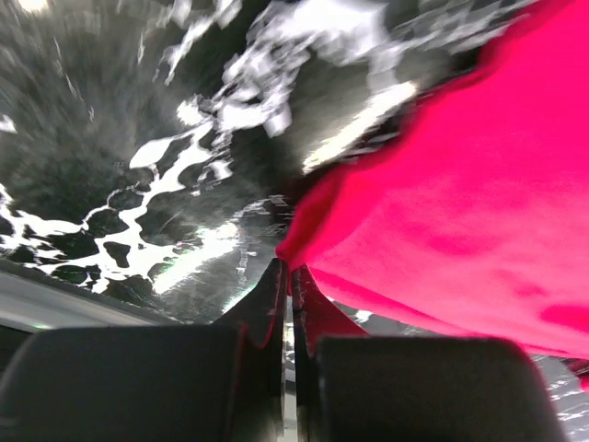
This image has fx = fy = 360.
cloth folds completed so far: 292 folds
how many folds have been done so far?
292 folds

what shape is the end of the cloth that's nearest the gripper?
a pointed corner

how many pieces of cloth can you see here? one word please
one

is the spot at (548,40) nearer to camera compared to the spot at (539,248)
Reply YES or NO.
YES.

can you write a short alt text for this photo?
a dark gripper at the corner of a bright pinkish-red cloth on a black and white marbled surface.

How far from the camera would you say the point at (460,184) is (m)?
Roughly 0.136 metres.

